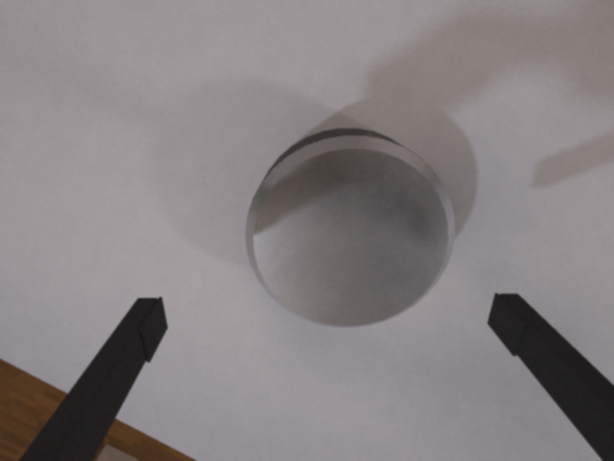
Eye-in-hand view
From the viewpoint of this photo, the can near (x=349, y=229) is 0.13 m away.
Comparing how far point (x=168, y=186) and point (x=565, y=331) are from the camera, the farther is point (x=565, y=331).
In camera coordinates, point (x=76, y=53) has a depth of 0.15 m.
Point (x=46, y=301) appears at a camera distance of 0.19 m.
Looking through the camera, point (x=214, y=255) is about 0.18 m away.
As far as I can tell, point (x=224, y=272) is 0.18 m from the camera.
In camera coordinates, point (x=214, y=60) has a depth of 0.14 m.
